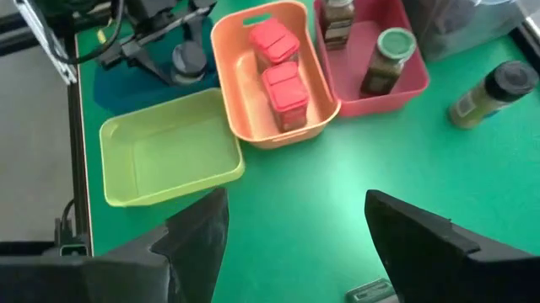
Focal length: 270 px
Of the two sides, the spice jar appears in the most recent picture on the right.
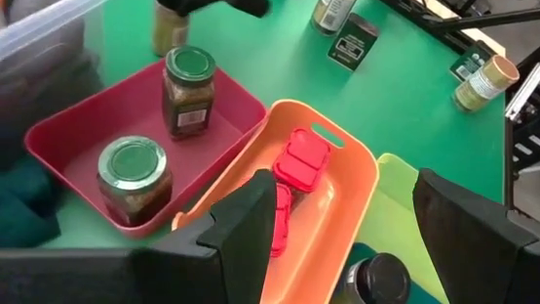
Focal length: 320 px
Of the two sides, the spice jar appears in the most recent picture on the left.
